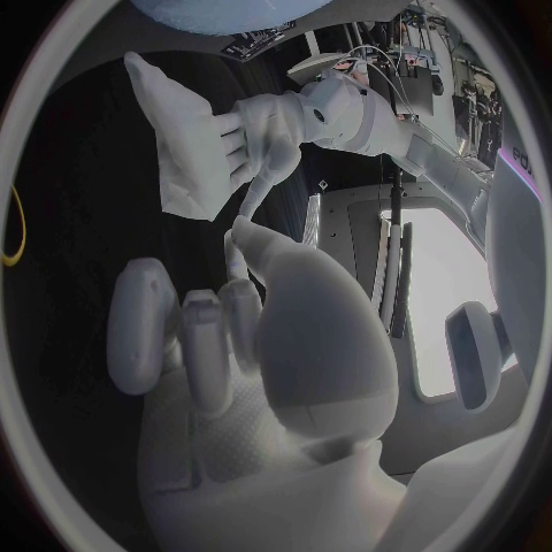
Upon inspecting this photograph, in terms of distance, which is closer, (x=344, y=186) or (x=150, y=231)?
(x=150, y=231)

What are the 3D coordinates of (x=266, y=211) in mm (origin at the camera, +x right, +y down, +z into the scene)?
(-40, -405, 1175)

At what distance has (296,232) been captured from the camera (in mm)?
1859

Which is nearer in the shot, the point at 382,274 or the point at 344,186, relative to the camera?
the point at 382,274

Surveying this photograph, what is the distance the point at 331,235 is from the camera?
2.017 m

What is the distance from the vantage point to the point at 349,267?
1654 millimetres

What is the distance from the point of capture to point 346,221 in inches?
82.14

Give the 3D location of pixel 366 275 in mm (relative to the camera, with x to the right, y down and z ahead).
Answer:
(1057, 0, 1539)

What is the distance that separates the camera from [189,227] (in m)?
0.577

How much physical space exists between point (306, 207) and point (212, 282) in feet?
7.198

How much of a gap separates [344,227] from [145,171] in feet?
7.317

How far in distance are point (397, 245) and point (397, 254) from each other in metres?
0.032

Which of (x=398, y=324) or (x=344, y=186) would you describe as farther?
(x=344, y=186)

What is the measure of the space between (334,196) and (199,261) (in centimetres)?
262.3

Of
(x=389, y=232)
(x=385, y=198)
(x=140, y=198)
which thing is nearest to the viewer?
(x=140, y=198)

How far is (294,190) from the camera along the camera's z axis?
6.260 feet

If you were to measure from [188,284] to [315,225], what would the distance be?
79.16 inches

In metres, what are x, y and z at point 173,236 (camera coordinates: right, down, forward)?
(-0.372, -0.119, 0.510)

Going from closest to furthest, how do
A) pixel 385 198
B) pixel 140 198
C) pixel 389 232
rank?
pixel 140 198 → pixel 389 232 → pixel 385 198

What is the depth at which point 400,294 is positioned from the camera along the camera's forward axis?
419 mm

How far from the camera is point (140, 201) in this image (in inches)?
15.05

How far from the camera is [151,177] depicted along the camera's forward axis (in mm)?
406

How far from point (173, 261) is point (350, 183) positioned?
298.3 centimetres
